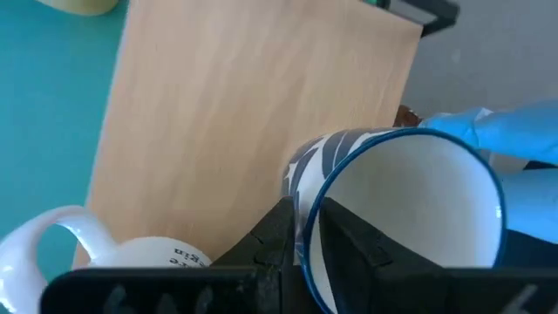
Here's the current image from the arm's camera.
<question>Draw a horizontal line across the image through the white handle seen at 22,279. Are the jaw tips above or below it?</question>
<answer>Above</answer>
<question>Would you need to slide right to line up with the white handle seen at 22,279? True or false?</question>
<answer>False</answer>
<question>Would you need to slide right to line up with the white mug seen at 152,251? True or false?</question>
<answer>False</answer>
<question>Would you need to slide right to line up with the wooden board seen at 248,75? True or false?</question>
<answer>False</answer>
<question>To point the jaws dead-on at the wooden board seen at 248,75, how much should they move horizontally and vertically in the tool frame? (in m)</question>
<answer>Left: 0.032 metres / up: 0.044 metres</answer>
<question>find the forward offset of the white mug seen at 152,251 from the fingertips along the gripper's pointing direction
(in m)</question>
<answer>0.044 metres</answer>
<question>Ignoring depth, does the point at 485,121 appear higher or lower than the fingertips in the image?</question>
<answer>Higher</answer>
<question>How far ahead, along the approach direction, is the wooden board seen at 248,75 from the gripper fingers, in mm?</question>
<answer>103 millimetres</answer>
